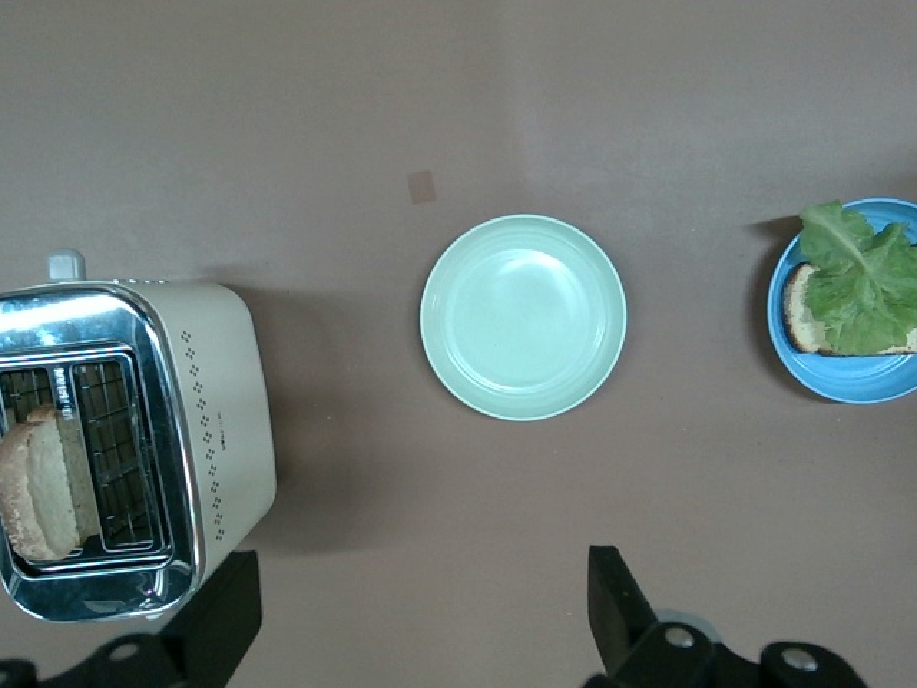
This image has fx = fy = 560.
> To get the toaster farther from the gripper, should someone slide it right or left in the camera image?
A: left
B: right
A
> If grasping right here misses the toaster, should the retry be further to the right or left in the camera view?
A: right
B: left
B
